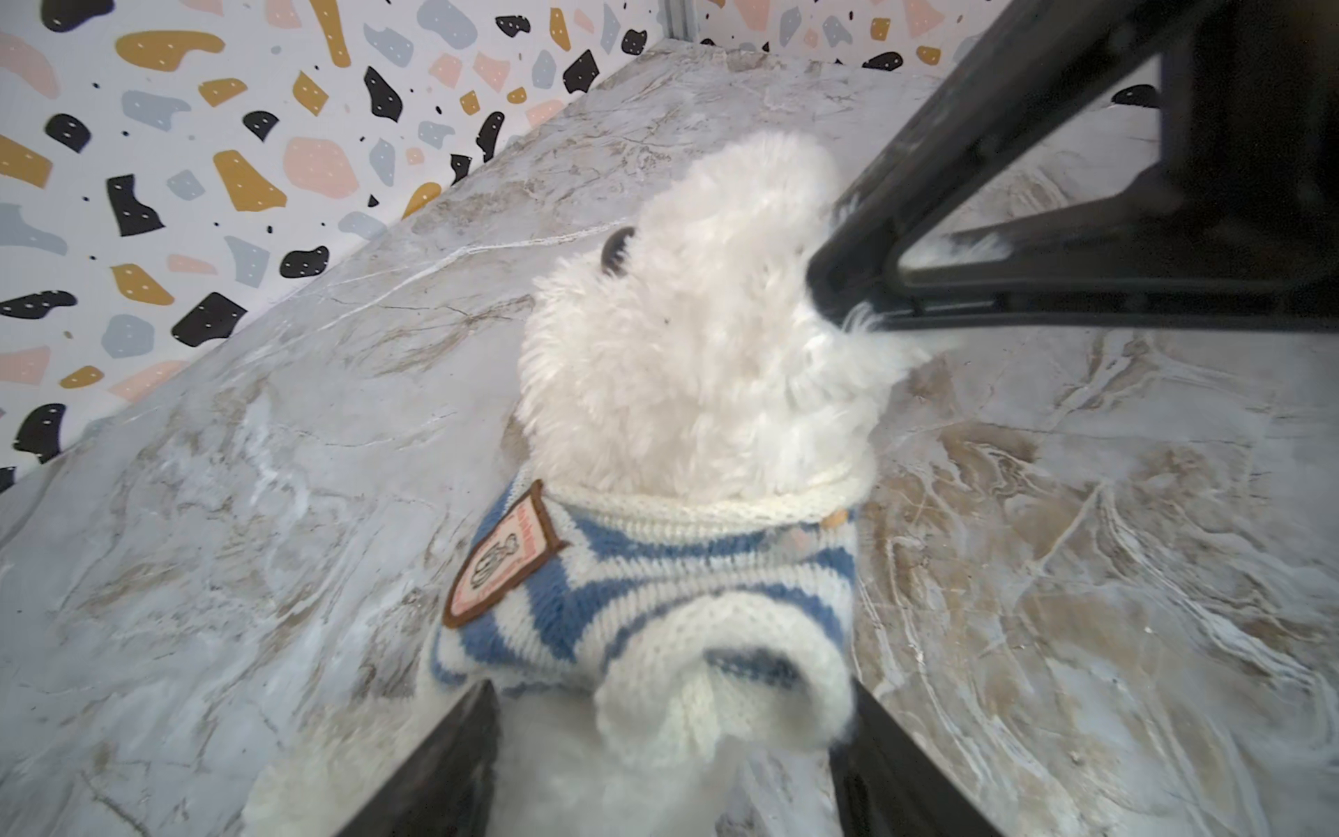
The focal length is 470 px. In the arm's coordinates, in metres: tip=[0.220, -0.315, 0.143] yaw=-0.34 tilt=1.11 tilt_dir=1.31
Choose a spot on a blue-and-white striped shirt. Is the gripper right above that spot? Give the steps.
Blue-and-white striped shirt: pixel (653, 579)
Spot straight below the gripper: (656, 713)
Error right in the picture ~ 0.002 m
Error up in the picture ~ 0.020 m
Picture right, in the arm's axes = (cos(yaw), sin(yaw)) = (cos(-0.34), sin(-0.34)) = (0.943, -0.333)
Picture up, in the arm's axes = (-sin(yaw), cos(yaw)) = (0.333, 0.943)
Move = error right * picture right + error up * picture up = 0.002 * (0.943, -0.333) + 0.020 * (0.333, 0.943) = (0.009, 0.018) m
Target = tip + move = (0.220, -0.315) + (0.009, 0.018) = (0.229, -0.297) m
Distance to move = sqrt(0.009**2 + 0.018**2) = 0.02012 m
Lined up (within 0.02 m)? 0.02012 >= 0.02, so no
